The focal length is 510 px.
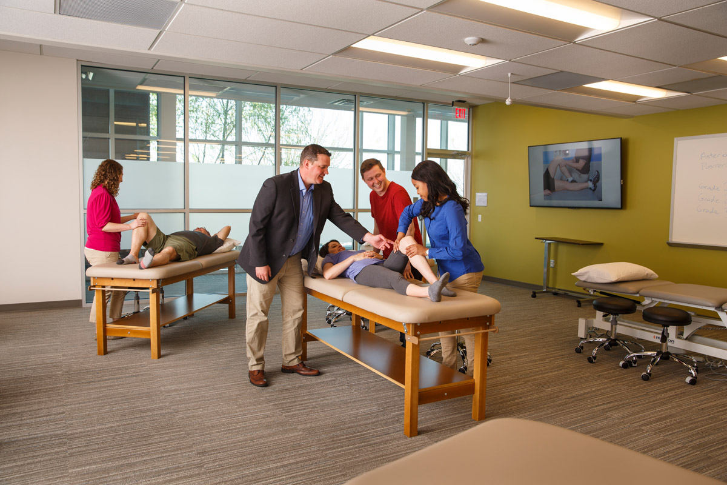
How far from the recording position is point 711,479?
79 centimetres

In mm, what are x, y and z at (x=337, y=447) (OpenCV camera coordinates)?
(-123, 983, 2436)

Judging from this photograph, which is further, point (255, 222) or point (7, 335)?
point (7, 335)

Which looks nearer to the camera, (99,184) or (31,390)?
(31,390)

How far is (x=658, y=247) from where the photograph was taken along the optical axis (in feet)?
18.5

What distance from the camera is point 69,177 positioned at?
17.4ft

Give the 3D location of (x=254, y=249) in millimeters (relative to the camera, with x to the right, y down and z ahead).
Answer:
(-681, 44, 3182)

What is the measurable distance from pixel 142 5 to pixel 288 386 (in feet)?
7.81

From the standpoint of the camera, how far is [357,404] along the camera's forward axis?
2963 millimetres

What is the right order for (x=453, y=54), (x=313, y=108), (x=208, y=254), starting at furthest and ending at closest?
(x=313, y=108) → (x=208, y=254) → (x=453, y=54)

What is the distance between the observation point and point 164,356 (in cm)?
383

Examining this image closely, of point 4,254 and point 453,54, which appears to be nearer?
point 453,54

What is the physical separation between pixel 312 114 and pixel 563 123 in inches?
127

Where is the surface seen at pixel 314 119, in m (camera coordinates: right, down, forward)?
(-0.64, -1.59, 6.57)

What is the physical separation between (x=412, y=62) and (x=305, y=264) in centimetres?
176

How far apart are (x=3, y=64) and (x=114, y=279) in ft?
9.52

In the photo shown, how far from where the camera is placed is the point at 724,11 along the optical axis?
2678 millimetres

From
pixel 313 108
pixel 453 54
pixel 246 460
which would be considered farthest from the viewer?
pixel 313 108

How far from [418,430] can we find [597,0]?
234cm

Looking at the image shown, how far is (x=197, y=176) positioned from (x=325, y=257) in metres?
2.83

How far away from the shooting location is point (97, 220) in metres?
4.23

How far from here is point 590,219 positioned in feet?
20.7

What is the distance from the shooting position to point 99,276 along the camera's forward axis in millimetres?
3730
